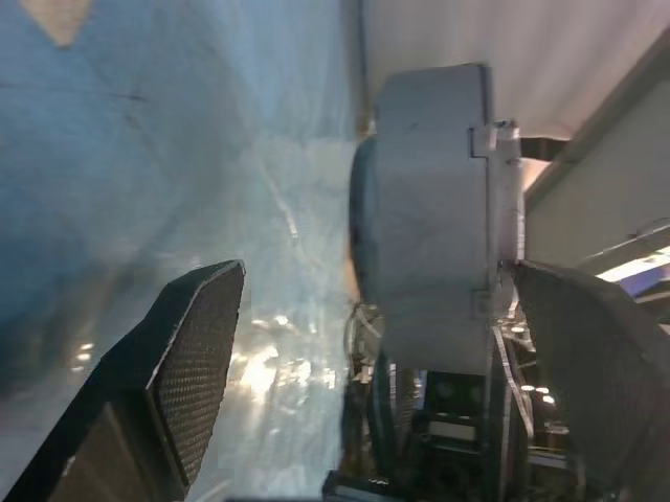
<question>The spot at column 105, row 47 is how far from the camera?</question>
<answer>Maybe 0.092 meters.</answer>
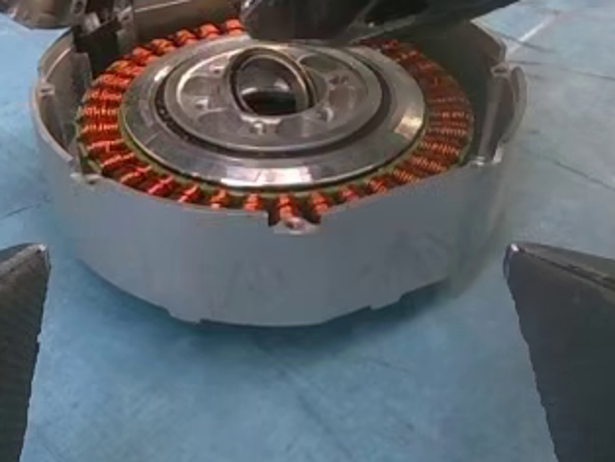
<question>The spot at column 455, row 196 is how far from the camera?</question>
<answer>Maybe 0.133 meters.</answer>
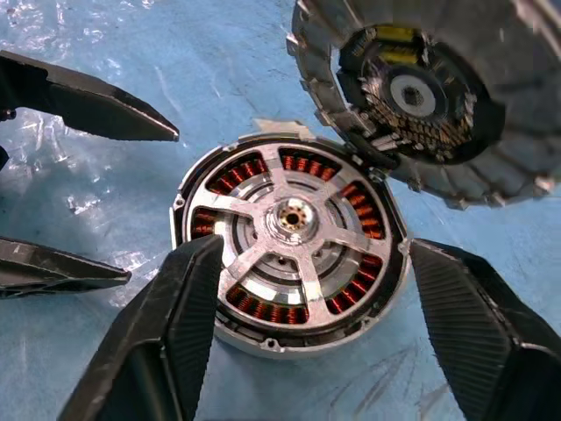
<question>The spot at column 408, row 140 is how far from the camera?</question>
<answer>Maybe 0.124 meters.</answer>
